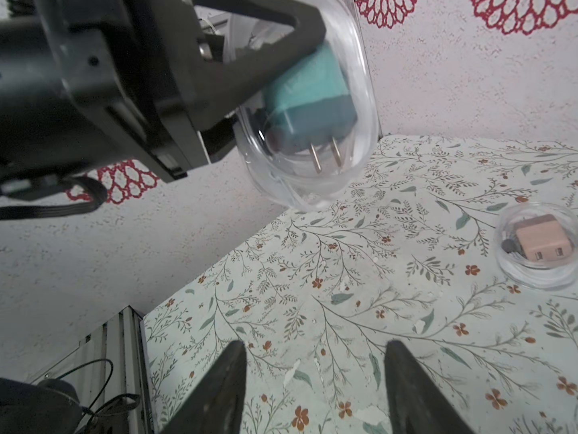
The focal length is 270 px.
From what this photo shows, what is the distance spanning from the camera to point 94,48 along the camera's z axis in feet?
0.266

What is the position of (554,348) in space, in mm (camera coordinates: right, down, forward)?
(240, 110, 224)

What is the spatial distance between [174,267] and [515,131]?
75.8cm

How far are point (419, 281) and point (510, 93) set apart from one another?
0.418 meters

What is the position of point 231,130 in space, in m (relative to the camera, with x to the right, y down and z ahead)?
(-0.027, -0.038, 0.130)

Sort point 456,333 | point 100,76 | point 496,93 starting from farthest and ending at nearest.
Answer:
point 496,93
point 456,333
point 100,76

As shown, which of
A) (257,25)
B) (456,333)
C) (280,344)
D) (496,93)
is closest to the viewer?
(257,25)

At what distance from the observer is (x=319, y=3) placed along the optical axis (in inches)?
5.11

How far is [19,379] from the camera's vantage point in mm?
529

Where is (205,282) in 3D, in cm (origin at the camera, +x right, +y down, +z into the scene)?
(-15.4, 11.3, 53.4)

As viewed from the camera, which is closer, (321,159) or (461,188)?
(321,159)

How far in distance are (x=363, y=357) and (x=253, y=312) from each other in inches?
7.22

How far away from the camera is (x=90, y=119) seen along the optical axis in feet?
0.288

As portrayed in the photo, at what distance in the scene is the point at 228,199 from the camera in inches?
24.81

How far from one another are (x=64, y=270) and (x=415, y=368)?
61.5 centimetres

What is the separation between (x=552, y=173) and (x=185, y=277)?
27.83 inches

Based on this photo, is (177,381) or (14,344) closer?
(177,381)

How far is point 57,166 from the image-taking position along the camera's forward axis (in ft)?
0.346

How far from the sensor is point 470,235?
1.166 ft

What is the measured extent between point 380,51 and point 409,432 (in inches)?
29.41

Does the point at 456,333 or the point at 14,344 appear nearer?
the point at 456,333

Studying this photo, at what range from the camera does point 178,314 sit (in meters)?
0.493

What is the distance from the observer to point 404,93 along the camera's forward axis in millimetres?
651
